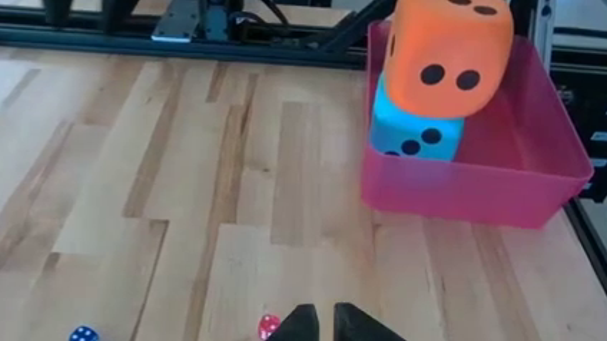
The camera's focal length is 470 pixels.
offset fingertips→the orange die near column 450, row 36, gripper frame, all three axes
Answer in m. A rough figure will do.
0.11 m to the right / 0.08 m up / 0.26 m forward

distance from camera to the teal die near column 405, row 135 in m? A rough figure will do.
0.40 m

How far in the gripper's pointing direction does the pink tray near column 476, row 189 lie beyond the fingertips in m? A rough figure will do.
0.27 m

